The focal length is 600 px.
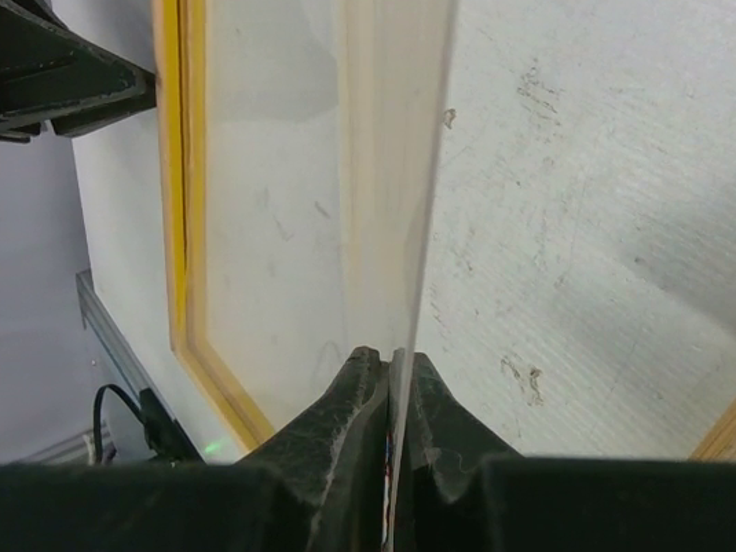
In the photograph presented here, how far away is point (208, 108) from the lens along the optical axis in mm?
341

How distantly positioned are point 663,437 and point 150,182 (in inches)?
15.38

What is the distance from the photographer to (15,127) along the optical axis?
343mm

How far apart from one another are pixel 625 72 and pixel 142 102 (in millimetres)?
298

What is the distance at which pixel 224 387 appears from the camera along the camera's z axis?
0.429 m

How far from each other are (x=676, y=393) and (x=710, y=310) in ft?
0.091

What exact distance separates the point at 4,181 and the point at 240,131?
423 mm

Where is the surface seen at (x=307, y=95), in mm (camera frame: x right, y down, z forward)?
(-26, -78, 262)

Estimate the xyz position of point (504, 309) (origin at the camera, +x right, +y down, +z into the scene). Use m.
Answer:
(0.047, 0.011, 0.205)

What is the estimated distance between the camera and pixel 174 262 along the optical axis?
406 mm

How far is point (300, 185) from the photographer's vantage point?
28.8cm

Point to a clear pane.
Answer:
(319, 205)

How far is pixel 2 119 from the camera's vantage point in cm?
31.9

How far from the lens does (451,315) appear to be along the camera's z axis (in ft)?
0.748

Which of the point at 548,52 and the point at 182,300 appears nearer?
the point at 548,52

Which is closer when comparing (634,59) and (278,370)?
(634,59)

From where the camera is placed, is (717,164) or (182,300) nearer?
(717,164)

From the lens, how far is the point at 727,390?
0.149 meters
